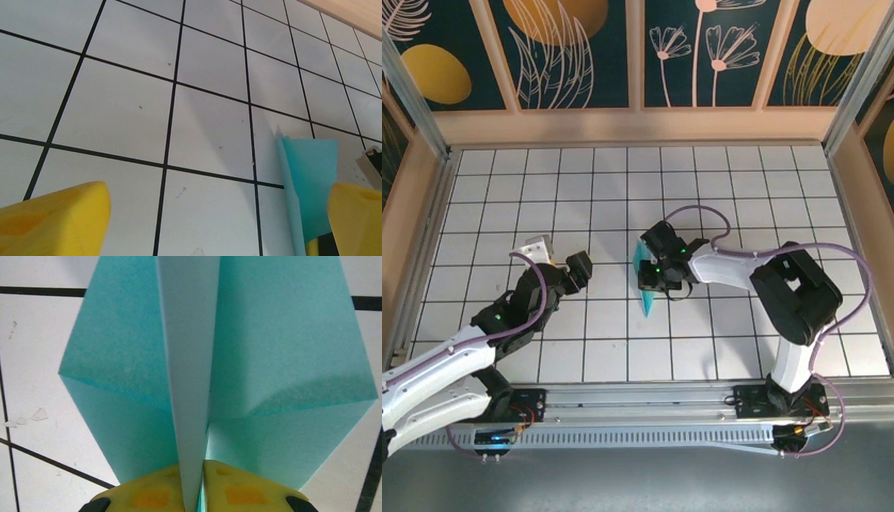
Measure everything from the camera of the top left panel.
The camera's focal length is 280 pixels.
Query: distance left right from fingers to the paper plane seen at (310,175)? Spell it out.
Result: ten centimetres to the right
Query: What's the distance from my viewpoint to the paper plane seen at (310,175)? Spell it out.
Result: thirty-one centimetres
